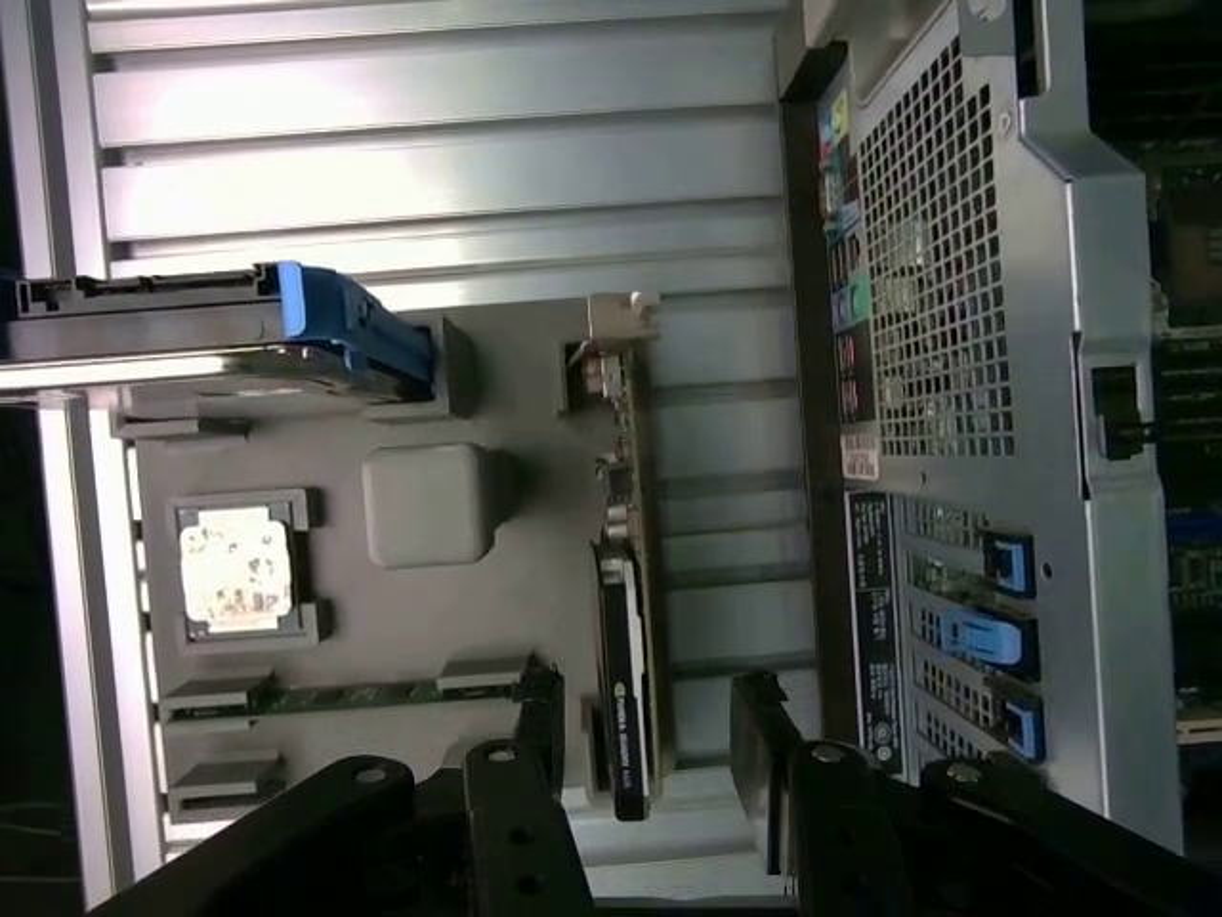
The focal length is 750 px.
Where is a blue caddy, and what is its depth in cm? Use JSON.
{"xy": [287, 329], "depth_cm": 15.9}
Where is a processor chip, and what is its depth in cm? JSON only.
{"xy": [237, 570], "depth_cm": 30.2}
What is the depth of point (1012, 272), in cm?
17.7
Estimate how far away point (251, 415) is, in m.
0.297
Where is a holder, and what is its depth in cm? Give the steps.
Location: (430, 507)
Opposite edges: (366, 510), (488, 502)
Apparent size = sqrt((488 - 366)^2 + (510 - 502)^2) = 122 px
Physical size ≈ 2.9 cm
Depth = focal length * physical size / apparent size = 750 * 2.9 / 122 = 17.8 cm
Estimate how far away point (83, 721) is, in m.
0.326
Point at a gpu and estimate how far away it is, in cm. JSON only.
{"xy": [627, 642], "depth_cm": 24.5}
